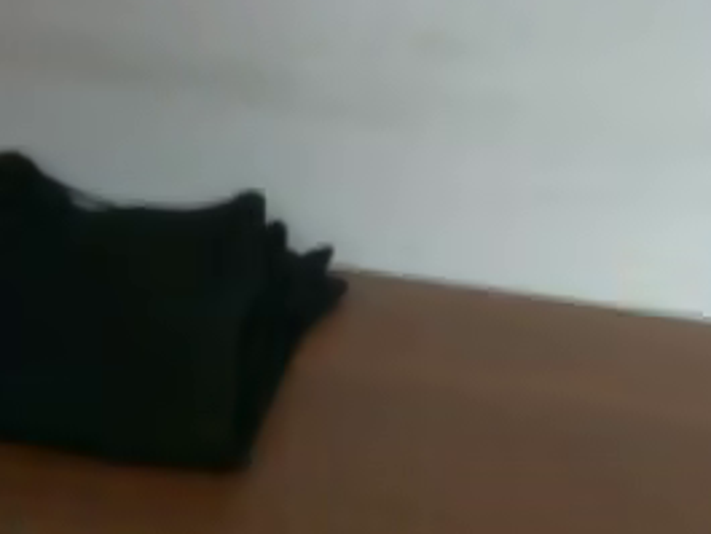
(1) the camera and the surface at <293, 4> more than 300 millimetres apart? Write 1 for yes and 0 for no.
Solution: 1
(2) the camera and the surface at <234, 264> more than 290 millimetres apart? Write 1 for yes and 0 for no.
Solution: 1
(3) the camera and the surface at <358, 409> more than 200 millimetres apart? Write 1 for yes and 0 for no.
Solution: 1
(4) the camera and the surface at <205, 242> more than 1000 millimetres apart? Write 1 for yes and 0 for no.
Solution: 0
